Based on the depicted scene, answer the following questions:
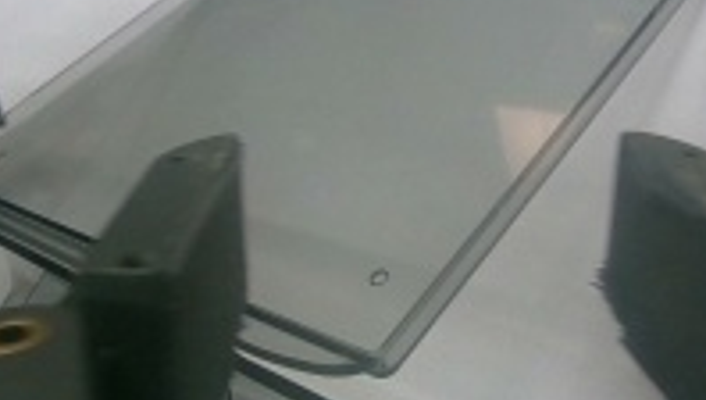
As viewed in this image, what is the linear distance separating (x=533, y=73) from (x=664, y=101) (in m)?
0.03

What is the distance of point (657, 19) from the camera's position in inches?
6.14

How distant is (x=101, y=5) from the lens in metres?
0.33

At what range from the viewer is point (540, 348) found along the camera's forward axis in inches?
5.20

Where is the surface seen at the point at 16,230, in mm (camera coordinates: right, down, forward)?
(-72, 7, 167)

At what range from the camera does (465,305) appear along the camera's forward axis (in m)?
0.14

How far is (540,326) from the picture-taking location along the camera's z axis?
5.29 inches

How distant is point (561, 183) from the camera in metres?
0.15

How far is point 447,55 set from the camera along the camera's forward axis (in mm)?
184

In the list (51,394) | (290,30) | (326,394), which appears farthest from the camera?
(290,30)

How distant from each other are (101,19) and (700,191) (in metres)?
0.29

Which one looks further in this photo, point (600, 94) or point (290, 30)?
point (290, 30)

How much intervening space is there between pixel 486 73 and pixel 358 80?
0.120 feet

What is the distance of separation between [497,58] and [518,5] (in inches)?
0.65

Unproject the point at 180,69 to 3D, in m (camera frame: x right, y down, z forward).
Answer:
(-0.055, -0.041, 0.247)

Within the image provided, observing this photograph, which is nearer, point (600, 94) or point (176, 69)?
point (600, 94)

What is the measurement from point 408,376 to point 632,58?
3.03 inches

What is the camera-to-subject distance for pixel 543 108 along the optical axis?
159 mm

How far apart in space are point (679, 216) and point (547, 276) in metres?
0.06

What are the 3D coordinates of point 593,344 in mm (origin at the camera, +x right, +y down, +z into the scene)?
(40, 24, 127)

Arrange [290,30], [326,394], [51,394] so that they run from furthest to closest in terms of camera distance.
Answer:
[290,30]
[326,394]
[51,394]

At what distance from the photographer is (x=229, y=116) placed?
215mm
